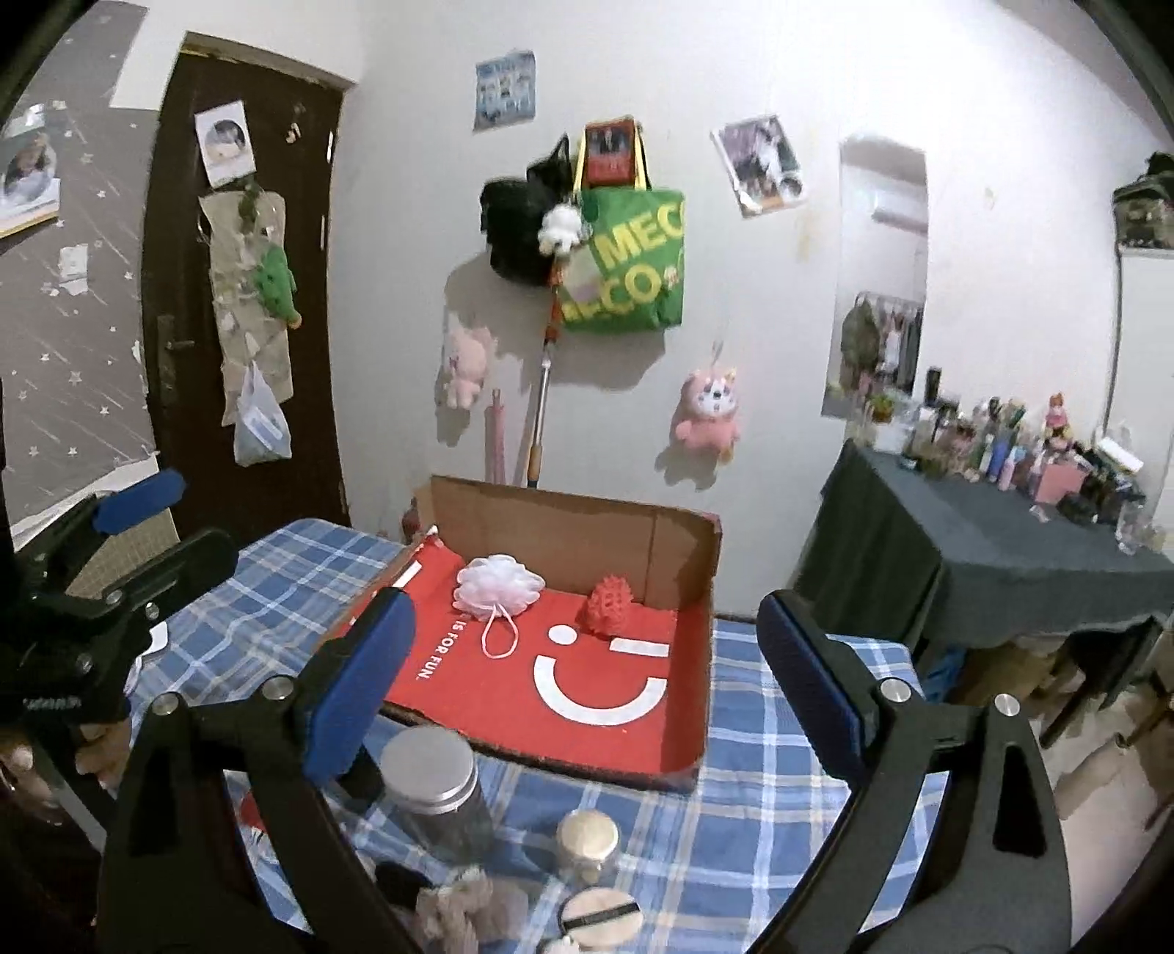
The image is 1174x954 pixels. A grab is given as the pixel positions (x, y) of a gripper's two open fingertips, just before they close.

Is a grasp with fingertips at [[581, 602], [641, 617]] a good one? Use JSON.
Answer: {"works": true}

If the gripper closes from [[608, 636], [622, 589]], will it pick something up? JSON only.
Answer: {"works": false, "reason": "blocked"}

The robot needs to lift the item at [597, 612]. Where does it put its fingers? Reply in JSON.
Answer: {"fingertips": [[583, 603], [638, 616]]}

